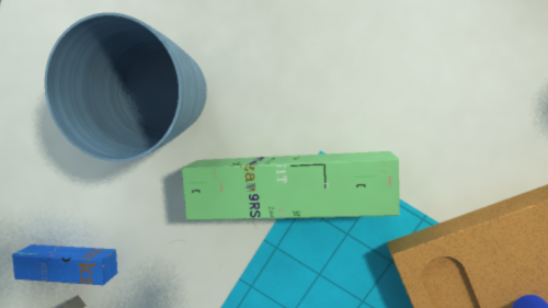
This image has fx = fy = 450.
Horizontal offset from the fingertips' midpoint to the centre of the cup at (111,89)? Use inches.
3.6
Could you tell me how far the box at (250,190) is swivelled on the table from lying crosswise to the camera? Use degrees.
3
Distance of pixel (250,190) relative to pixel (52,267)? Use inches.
5.6
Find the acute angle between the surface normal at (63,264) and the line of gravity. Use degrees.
1
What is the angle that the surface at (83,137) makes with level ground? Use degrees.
86
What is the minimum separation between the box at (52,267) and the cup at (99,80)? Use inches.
3.2
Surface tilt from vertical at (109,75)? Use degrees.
7
